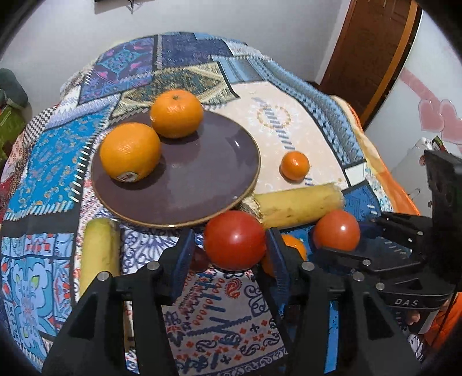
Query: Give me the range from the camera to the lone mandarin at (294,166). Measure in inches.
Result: 7.5 in.
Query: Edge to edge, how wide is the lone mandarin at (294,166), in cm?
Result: 3.5 cm.
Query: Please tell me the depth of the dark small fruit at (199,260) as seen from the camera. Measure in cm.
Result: 13.0 cm.
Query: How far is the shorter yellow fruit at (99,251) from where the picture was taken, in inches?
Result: 3.8 in.
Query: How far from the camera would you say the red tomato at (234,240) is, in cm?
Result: 11.2 cm.
